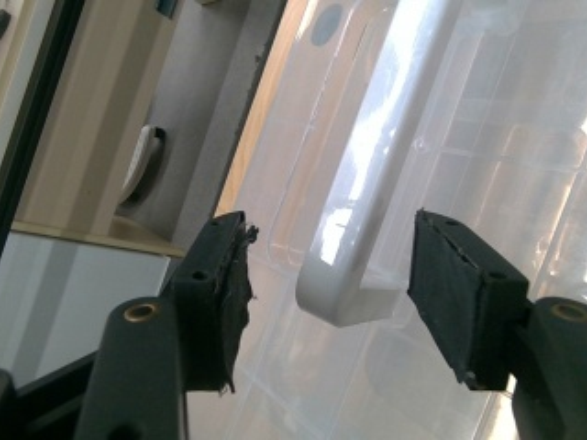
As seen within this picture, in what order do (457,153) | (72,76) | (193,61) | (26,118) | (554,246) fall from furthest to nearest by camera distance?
(193,61)
(72,76)
(26,118)
(457,153)
(554,246)

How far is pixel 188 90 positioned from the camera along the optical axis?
1851 millimetres

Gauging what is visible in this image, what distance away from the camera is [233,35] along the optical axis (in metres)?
1.693

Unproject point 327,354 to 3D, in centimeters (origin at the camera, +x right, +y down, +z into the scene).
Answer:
(3.0, 11.8, 35.0)

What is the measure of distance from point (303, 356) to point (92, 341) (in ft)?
4.204

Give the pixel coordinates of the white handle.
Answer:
(367, 228)

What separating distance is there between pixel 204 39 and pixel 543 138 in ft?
6.117

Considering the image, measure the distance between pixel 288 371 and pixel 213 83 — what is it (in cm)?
156.5

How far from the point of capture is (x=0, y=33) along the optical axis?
1175 mm

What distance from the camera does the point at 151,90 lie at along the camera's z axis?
53.41 inches

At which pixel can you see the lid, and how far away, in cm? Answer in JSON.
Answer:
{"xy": [540, 138], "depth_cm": 26.7}

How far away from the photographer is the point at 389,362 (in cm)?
31.1

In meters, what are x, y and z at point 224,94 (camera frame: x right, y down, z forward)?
(-0.285, -0.519, 1.639)

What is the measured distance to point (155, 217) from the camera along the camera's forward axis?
1.802 m

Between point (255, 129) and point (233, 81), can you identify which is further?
point (233, 81)

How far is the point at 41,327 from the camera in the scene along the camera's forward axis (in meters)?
1.258

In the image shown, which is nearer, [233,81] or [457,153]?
[457,153]

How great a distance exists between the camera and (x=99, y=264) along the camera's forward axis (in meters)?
1.340

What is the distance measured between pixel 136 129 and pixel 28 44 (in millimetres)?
377
